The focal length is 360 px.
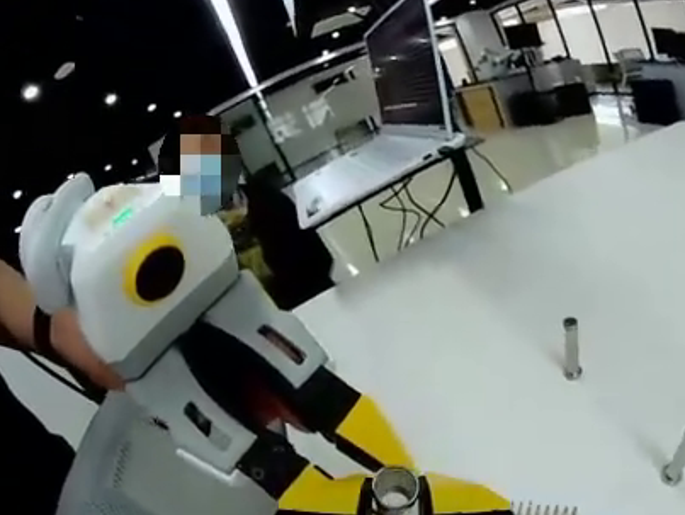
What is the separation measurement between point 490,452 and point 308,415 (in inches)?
6.59

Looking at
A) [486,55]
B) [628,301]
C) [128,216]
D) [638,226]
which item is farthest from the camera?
[486,55]

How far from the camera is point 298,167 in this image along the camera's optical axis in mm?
5626

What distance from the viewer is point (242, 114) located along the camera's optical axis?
5.205 metres

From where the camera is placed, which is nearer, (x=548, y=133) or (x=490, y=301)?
(x=490, y=301)

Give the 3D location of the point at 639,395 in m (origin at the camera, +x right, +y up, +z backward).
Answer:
(0.225, -0.096, -0.189)

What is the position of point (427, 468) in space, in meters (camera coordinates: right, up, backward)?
(0.063, -0.160, -0.235)

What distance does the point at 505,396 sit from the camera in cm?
25.9

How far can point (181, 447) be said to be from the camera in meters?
0.121

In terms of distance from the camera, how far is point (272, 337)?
0.160 metres

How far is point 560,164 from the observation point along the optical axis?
2.615 metres

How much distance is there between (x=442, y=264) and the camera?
49.8 cm

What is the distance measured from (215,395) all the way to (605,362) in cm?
29.2

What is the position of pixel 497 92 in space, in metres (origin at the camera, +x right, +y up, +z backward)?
(1.976, 2.337, -4.222)

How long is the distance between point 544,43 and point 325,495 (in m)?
5.509

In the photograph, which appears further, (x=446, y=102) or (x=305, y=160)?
(x=305, y=160)

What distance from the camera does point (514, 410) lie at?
243mm

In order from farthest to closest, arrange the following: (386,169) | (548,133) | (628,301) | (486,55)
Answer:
(486,55), (548,133), (386,169), (628,301)

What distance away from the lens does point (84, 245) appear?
0.102 meters

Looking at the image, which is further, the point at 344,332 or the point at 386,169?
the point at 386,169

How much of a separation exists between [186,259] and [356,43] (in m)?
6.184

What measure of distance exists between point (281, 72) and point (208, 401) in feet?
19.432

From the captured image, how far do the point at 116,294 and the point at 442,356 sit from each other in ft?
0.998
